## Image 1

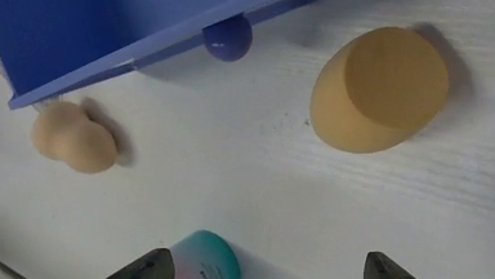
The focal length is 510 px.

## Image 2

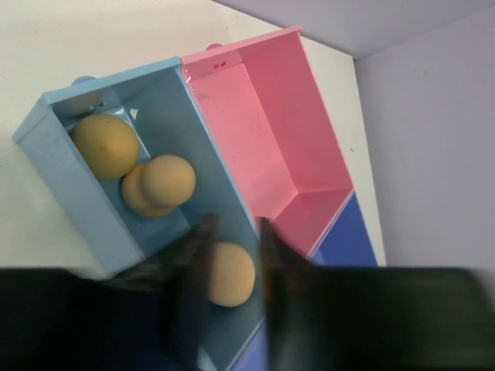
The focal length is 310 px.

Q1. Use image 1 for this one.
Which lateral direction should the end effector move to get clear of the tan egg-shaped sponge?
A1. left

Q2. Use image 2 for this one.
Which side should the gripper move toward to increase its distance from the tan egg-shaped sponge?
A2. right

